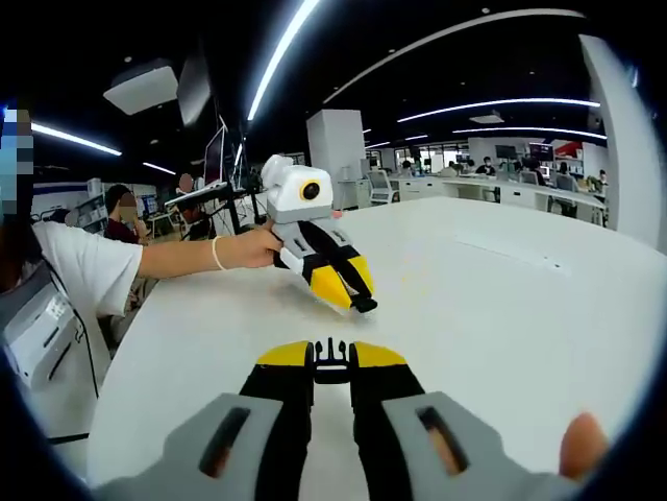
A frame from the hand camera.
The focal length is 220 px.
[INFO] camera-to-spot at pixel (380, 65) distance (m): 2.5
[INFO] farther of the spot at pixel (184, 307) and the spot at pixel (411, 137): spot at pixel (411, 137)
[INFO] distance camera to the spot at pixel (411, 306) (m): 0.2
